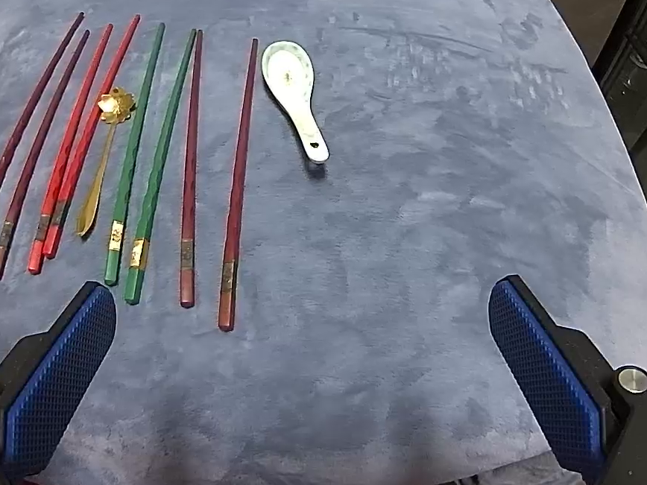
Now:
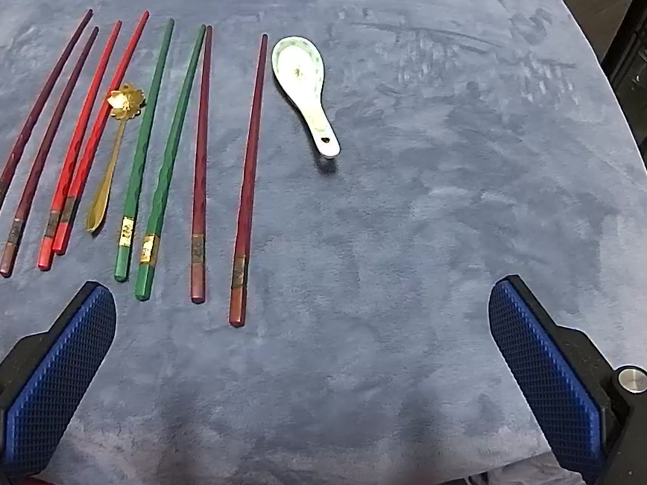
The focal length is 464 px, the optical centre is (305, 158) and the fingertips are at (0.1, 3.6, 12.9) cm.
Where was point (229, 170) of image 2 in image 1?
[218, 174]
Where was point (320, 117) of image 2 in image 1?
[310, 122]
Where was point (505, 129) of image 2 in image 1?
[494, 133]
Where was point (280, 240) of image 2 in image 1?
[269, 244]
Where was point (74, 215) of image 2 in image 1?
[64, 219]
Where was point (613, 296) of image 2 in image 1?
[602, 300]
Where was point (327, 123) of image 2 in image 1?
[316, 128]
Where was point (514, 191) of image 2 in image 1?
[503, 196]
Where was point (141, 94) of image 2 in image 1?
[132, 99]
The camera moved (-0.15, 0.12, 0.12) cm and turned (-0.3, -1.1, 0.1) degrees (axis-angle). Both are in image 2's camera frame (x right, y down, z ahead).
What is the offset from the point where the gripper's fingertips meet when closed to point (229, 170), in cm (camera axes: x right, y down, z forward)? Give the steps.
Same point in image 1: (218, 174)
Lens distortion: small
Corrected for the turn = (218, 174) rotated by (0.3, 1.1, -0.1) degrees = (227, 172)
Disparity in x = 227 - 229 = -2 px, too small to triangulate
Estimated depth: about 29.7 cm
Right of the camera = (x - centre x) * depth / focal length = (229 - 305) * 29.7 / 464 = -4.9 cm
Down from the camera = (y - centre y) * depth / focal length = (170 - 158) * 29.7 / 464 = 0.8 cm
Offset = (right, down, depth) - fingertips = (-4.9, 0.8, 29.7) - (0.1, 3.6, 12.9) = (-5.0, -2.8, 16.8) cm
Between the fingers? no
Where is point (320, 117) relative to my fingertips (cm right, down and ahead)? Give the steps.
Same point in image 1: (310, 122)
Lens distortion: small
Corrected for the turn = (310, 122) rotated by (0.3, 1.1, -0.1) degrees = (319, 120)
Disparity in y = 120 - 117 = 3 px, too small to triangulate
Estimated depth: about 30.4 cm
Right of the camera = (x - centre x) * depth / focal length = (320 - 305) * 30.4 / 464 = 1.0 cm
Down from the camera = (y - centre y) * depth / focal length = (117 - 158) * 30.4 / 464 = -2.7 cm
Offset = (right, down, depth) - fingertips = (1.0, -2.7, 30.4) - (0.1, 3.6, 12.9) = (0.9, -6.3, 17.5) cm
Between the fingers? no
